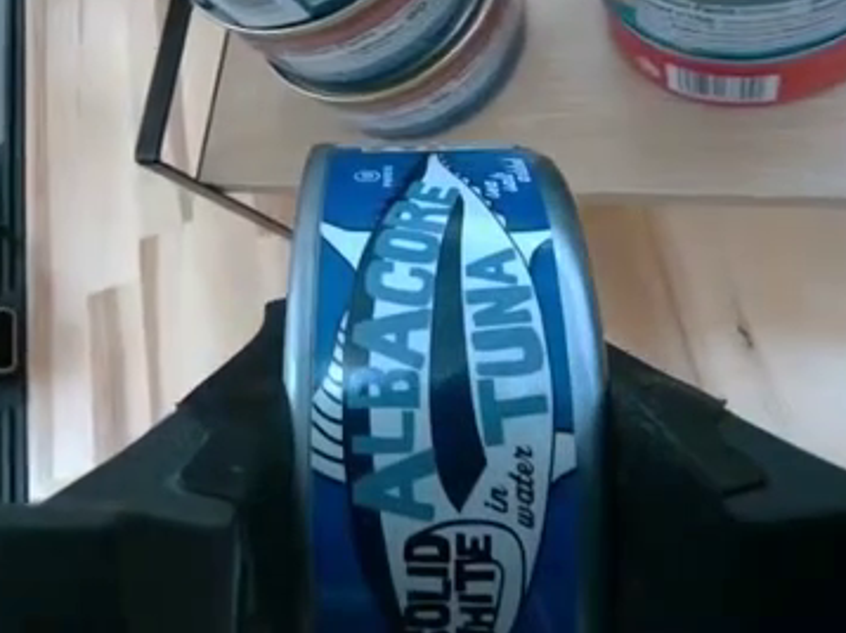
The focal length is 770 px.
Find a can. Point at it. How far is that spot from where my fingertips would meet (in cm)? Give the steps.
Where the fingertips would meet: pixel (430, 348), depth: about 10.9 cm
Can: pixel (445, 348), depth: about 8.4 cm
Ahead = object depth - fingertip depth = 8.4 - 10.9 = -2.5 cm
Right of the fingertips: about -0.1 cm
Down from the fingertips: about -0.4 cm
Distance = sqrt(ahead^2 + right^2 + down^2) = sqrt((-2.5)^2 + (-0.1)^2 + (-0.4)^2) = 2.5 cm
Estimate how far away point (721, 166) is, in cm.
22.1
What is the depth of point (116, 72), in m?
0.559
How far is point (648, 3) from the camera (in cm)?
18.5
